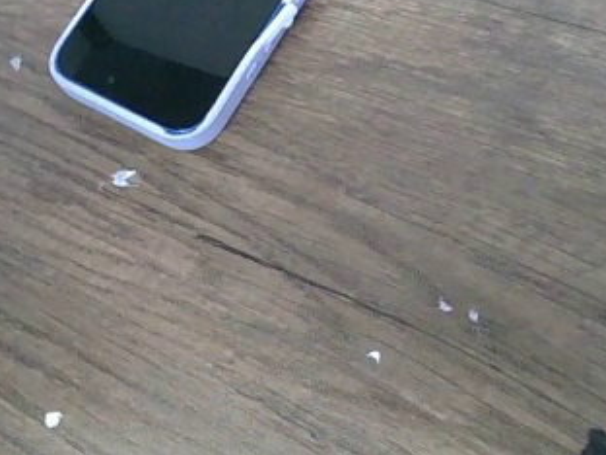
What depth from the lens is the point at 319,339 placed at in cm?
23.2

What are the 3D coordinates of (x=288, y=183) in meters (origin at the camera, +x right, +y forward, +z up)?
(-0.005, 0.252, 0.015)

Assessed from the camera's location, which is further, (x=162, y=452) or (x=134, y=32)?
(x=134, y=32)

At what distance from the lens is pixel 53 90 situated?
0.286 metres

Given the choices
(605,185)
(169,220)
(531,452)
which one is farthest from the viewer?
(169,220)

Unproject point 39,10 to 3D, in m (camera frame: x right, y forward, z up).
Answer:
(-0.109, 0.302, 0.090)

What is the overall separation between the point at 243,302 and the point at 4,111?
0.130m

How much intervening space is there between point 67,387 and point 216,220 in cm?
7.4

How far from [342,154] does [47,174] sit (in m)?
0.110

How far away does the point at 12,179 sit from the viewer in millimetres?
276

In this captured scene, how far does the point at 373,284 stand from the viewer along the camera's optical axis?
23.5 centimetres

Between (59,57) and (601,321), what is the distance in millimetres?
203

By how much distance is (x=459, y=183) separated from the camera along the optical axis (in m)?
0.241

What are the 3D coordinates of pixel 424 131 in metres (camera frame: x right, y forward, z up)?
(0.038, 0.250, 0.031)

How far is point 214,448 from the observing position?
22.7cm

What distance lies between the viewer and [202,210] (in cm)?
25.5

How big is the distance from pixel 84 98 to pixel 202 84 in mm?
46

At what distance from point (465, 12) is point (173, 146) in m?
0.109

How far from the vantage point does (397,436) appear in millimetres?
219

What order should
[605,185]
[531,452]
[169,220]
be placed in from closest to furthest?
[531,452] → [605,185] → [169,220]

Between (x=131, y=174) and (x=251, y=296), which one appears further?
(x=131, y=174)

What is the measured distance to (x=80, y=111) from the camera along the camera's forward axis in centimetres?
28.0

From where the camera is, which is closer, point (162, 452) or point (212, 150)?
point (162, 452)
